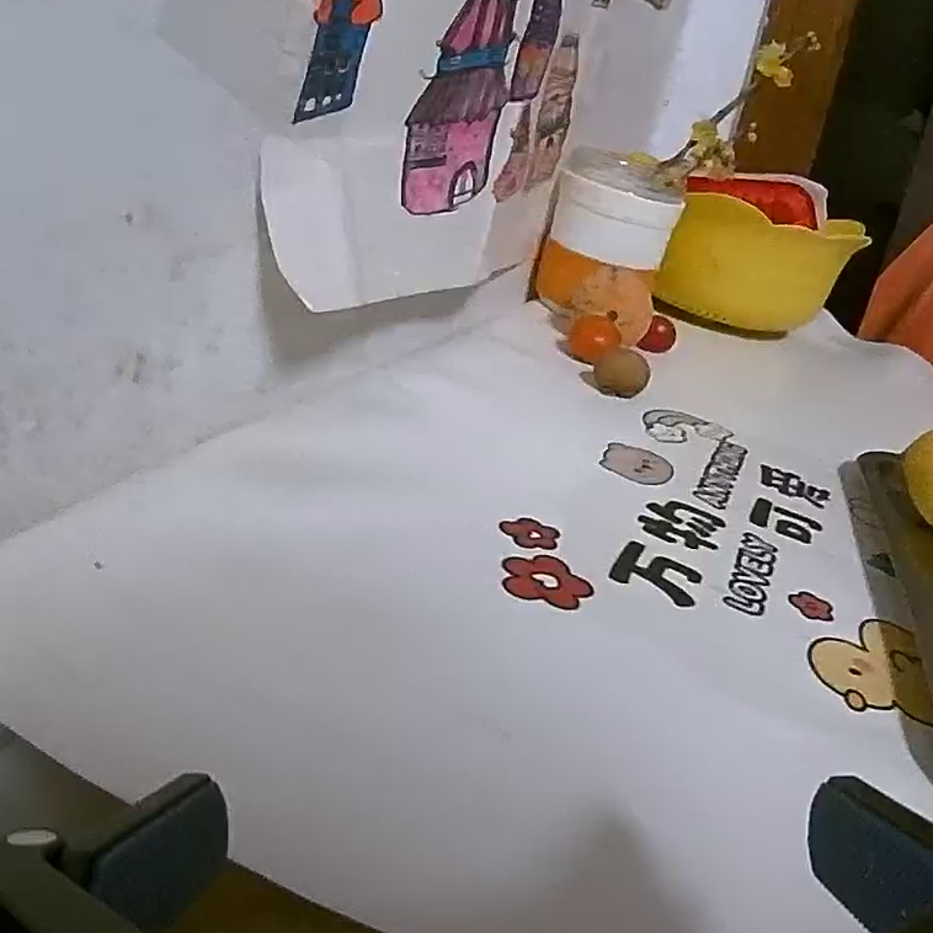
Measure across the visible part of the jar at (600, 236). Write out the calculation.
Physical size ≈ 7.7 cm
Edges: (551, 223), (663, 254)
Size in pixels = √((663 − 551)² + (254 − 223)²) = 116 px
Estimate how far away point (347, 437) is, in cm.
35.5
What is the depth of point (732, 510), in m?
0.39
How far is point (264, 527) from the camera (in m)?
0.29
